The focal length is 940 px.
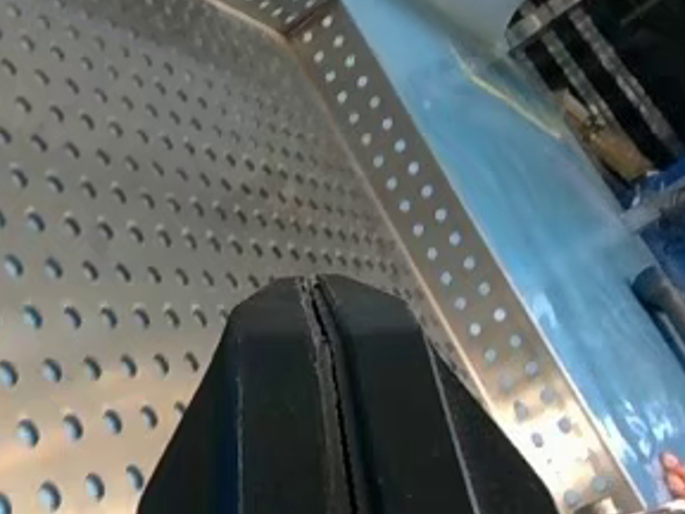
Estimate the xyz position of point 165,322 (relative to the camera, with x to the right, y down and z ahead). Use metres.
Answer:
(-0.053, 0.020, 0.280)

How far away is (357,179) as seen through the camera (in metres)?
0.509

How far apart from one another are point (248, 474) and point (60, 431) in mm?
166

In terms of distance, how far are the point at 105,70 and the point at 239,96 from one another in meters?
0.105

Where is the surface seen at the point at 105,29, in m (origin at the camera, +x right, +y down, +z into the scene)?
(-0.092, -0.088, 0.352)

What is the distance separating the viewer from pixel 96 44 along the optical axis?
341mm

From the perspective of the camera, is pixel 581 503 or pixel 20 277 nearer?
pixel 20 277

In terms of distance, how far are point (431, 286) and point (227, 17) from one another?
17.5cm

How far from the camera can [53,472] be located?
8.36 inches

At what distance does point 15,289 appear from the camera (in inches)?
9.15

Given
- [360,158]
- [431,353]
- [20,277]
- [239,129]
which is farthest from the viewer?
[360,158]

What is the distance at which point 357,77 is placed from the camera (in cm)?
52.6

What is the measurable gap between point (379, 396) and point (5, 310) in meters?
0.172

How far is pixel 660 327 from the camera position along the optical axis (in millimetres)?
1100

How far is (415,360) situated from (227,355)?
1.6 cm

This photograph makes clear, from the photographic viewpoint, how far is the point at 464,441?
0.076 metres

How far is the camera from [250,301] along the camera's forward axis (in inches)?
3.47

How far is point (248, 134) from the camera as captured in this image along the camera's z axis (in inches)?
16.29

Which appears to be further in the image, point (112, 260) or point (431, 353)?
point (112, 260)

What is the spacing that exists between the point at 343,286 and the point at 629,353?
2.723 ft

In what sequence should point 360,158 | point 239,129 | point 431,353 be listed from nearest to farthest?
point 431,353 → point 239,129 → point 360,158

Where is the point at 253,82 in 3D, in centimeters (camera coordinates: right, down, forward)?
(-4.4, -8.6, 45.7)
